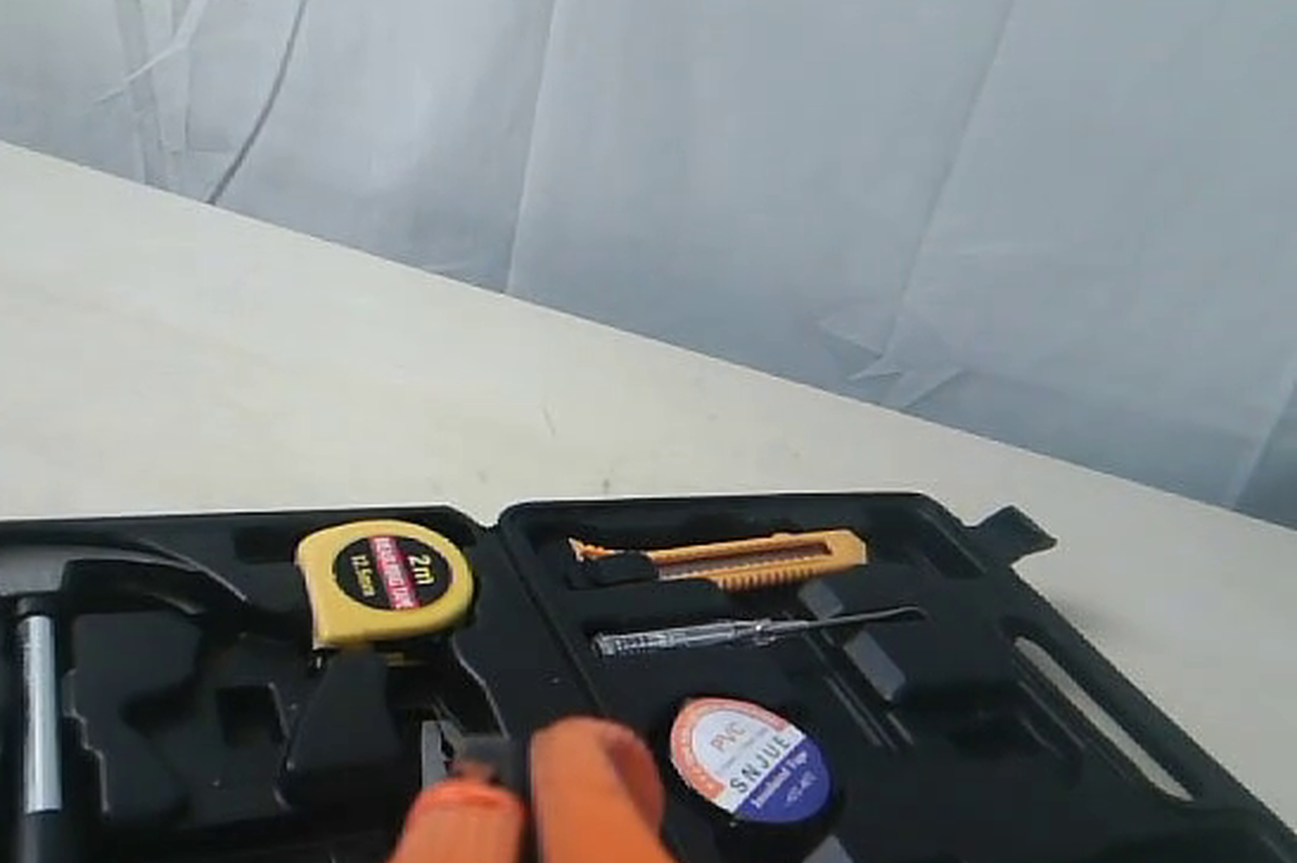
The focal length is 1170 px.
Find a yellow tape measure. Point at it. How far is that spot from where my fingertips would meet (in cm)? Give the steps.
Where the fingertips would meet: at (529, 817), depth: about 12.0 cm
Yellow tape measure: at (387, 579), depth: about 37.2 cm
Ahead = object depth - fingertip depth = 37.2 - 12.0 = 25.2 cm
Right of the fingertips: about -4.6 cm
Down from the fingertips: about -0.9 cm
Total distance = sqrt(ahead^2 + right^2 + down^2) = sqrt(25.2^2 + (-4.6)^2 + (-0.9)^2) = 25.6 cm
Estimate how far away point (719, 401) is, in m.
0.64
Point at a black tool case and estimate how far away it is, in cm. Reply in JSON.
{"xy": [1020, 804], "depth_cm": 36.0}
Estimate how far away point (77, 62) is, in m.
0.85
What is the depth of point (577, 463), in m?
0.55
